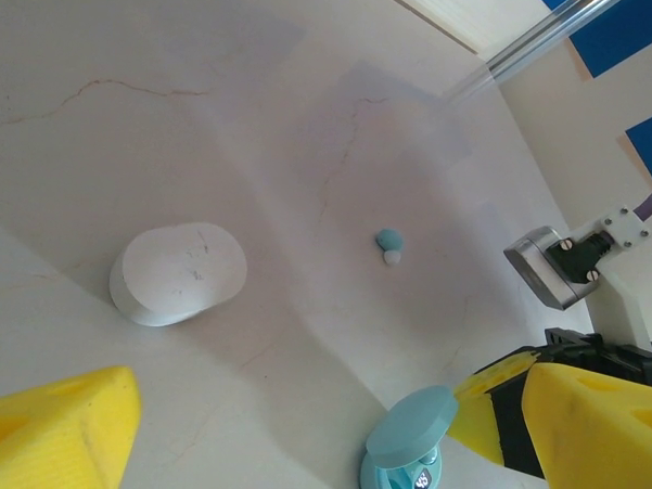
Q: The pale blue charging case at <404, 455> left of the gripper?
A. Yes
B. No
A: B.
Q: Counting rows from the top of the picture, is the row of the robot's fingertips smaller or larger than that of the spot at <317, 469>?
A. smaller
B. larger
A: A.
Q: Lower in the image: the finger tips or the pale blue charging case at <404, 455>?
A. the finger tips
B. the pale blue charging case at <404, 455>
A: B.
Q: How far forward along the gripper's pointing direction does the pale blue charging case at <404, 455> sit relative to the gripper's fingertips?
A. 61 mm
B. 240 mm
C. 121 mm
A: A.
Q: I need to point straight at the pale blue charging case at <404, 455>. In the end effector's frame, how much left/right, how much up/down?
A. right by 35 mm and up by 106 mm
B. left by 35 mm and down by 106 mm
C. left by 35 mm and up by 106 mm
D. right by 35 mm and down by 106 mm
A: D.
